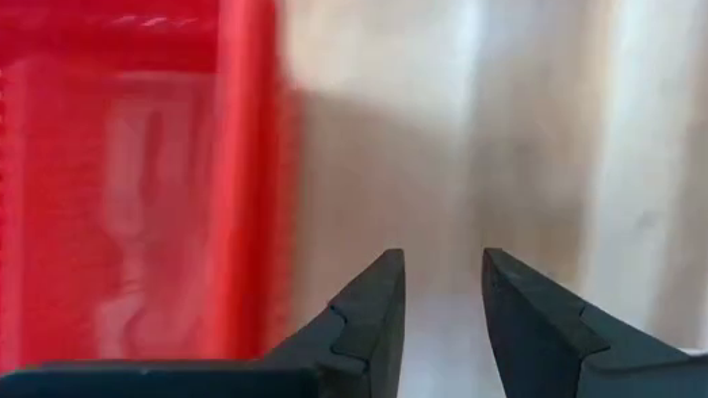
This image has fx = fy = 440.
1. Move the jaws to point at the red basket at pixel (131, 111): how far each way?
left 10.9 cm, then up 3.0 cm
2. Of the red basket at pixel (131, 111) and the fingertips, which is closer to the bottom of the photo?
the fingertips
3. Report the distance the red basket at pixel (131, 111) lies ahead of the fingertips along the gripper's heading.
around 5.9 cm
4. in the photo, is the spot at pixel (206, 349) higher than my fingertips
no
